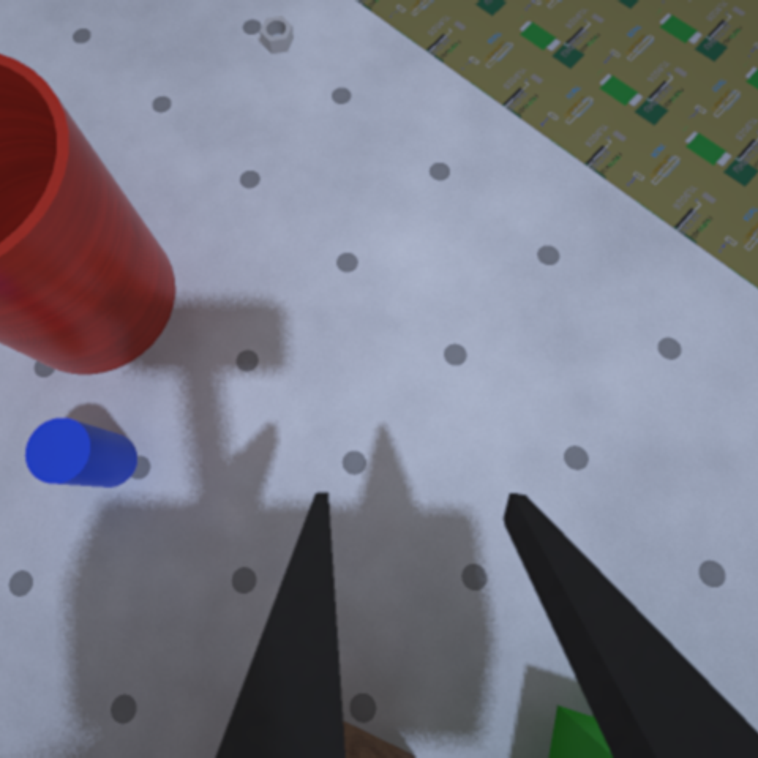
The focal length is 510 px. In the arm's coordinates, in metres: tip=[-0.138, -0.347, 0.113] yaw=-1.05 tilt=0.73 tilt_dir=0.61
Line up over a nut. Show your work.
Nut: pixel (277, 29)
Where the gripper would land if lowered vertically: (382, 504)
Gap right in the image ≈ -0.044 m
Gap up in the image ≈ 0.209 m
Image right, in the arm's axes = (cos(yaw), sin(yaw)) = (cos(-1.05), sin(-1.05)) = (0.498, -0.867)
Image up, in the arm's axes = (-sin(yaw), cos(yaw)) = (0.867, 0.498)
Move = gap right × image right + gap up × image up = -0.044 × (0.498, -0.867) + 0.209 × (0.867, 0.498) = (0.159, 0.142) m
New position = tip + move = (-0.138, -0.347) + (0.159, 0.142) = (0.021, -0.205) m
Distance to move = √(0.159² + 0.142²) = 0.213 m
Lined up to begin with (within 0.02 m)? 0.213 ≥ 0.02, so no
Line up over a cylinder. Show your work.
Cylinder: pixel (79, 455)
Where the gripper would land if lowered vertically: (382, 504)
Gap right in the image ≈ -0.095 m
Gap up in the image ≈ 0.014 m
Image right, in the arm's axes = (cos(yaw), sin(yaw)) = (cos(-1.05), sin(-1.05)) = (0.498, -0.867)
Image up, in the arm's axes = (-sin(yaw), cos(yaw)) = (0.867, 0.498)
Move = gap right × image right + gap up × image up = -0.095 × (0.498, -0.867) + 0.014 × (0.867, 0.498) = (-0.035, 0.089) m
New position = tip + move = (-0.138, -0.347) + (-0.035, 0.089) = (-0.173, -0.258) m
Distance to move = √((-0.035)² + 0.089²) = 0.096 m
Lined up to begin with (within 0.02 m)? 0.096 ≥ 0.02, so no
